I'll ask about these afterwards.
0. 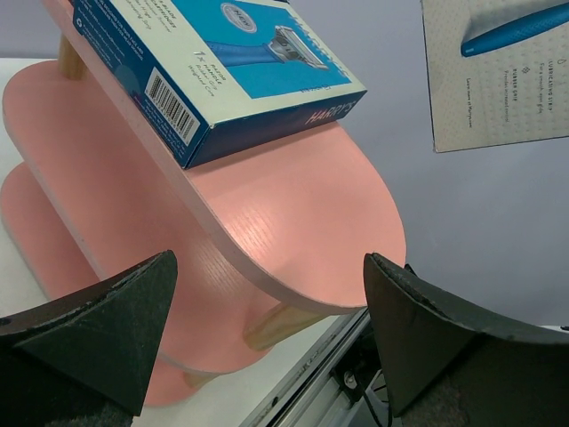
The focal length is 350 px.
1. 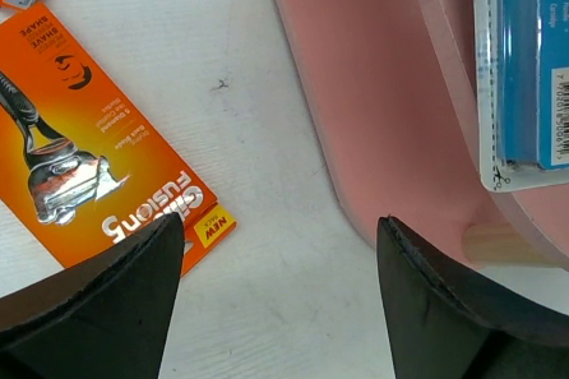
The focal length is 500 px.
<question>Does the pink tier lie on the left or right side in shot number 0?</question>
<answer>left</answer>
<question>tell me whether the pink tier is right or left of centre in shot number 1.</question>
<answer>right</answer>
